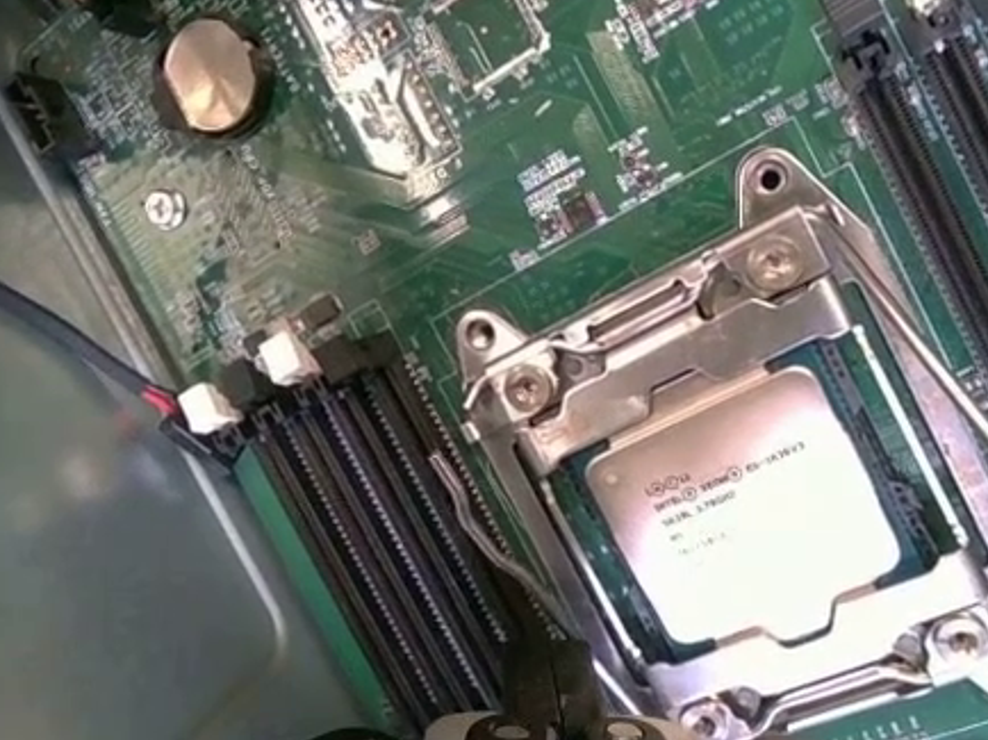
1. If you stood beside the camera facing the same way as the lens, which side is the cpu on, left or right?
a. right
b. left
a. right
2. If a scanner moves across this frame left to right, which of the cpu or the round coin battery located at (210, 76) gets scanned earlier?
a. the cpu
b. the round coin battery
b. the round coin battery
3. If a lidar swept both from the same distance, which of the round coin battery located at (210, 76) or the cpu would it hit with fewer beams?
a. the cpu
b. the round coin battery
b. the round coin battery
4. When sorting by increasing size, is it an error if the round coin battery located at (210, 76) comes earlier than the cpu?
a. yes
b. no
b. no
